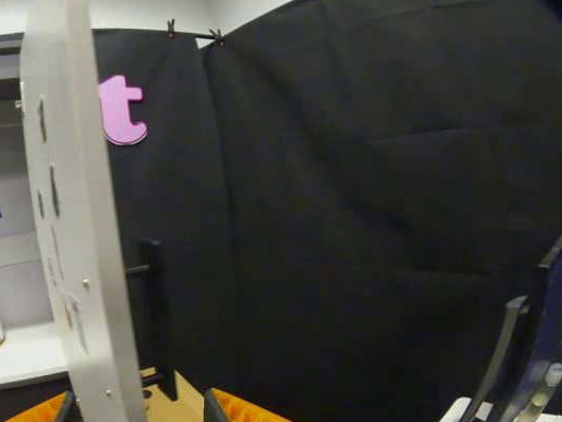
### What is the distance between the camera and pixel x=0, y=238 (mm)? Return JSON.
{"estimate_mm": 515}

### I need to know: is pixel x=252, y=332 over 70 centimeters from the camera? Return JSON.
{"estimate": true}

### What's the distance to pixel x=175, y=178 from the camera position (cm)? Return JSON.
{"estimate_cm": 106.1}

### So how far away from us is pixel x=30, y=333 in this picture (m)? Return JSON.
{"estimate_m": 0.502}

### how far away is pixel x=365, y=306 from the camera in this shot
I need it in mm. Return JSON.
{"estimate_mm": 909}

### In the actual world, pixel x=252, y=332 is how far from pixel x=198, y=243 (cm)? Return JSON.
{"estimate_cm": 42.3}

